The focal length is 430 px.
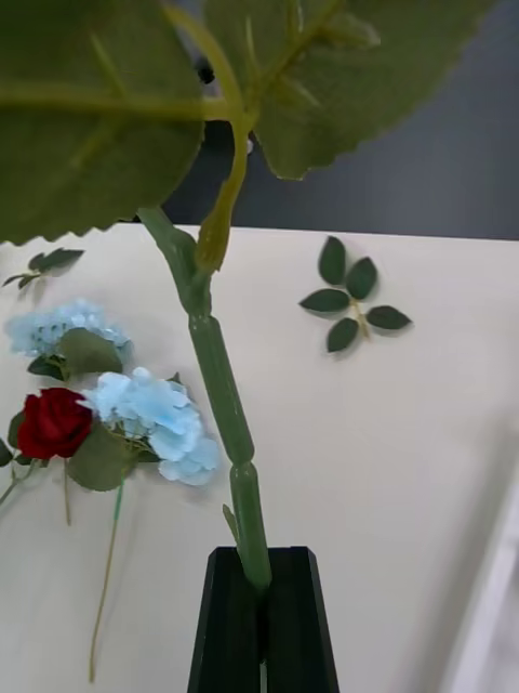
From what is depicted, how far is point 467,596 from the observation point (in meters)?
0.322

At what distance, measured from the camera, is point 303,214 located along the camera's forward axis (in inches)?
64.14

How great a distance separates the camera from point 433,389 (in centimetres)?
39.6

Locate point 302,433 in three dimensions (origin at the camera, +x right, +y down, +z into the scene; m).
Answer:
(0.049, 0.087, 0.432)

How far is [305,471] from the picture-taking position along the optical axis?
0.414m

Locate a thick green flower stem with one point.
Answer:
[223,389]

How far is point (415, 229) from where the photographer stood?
1406 millimetres

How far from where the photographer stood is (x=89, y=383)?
1.948 ft

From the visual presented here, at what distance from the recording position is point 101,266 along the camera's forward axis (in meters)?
0.698

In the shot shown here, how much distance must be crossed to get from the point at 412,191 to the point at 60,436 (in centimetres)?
140.5

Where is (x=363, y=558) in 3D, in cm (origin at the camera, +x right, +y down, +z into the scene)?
(9.4, 18.0, 36.2)

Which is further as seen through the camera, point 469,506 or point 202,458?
point 202,458

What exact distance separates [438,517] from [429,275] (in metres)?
0.237

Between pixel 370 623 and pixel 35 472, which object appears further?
pixel 35 472

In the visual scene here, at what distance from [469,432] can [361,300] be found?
0.569 feet

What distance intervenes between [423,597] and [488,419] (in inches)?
6.11

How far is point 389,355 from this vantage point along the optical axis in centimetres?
42.6

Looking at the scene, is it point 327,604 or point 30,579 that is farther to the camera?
point 30,579
